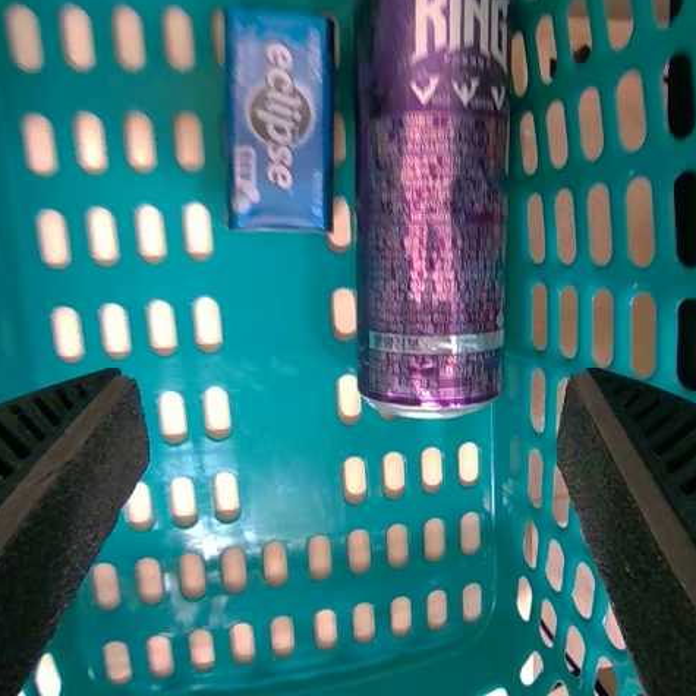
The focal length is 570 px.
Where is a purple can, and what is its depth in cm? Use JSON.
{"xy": [432, 257], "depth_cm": 19.6}
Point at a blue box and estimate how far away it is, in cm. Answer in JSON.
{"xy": [280, 125], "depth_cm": 20.9}
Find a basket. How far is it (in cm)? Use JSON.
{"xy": [277, 293], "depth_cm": 24.0}
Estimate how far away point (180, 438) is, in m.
0.241
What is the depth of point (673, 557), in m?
0.070
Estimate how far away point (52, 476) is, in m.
0.083
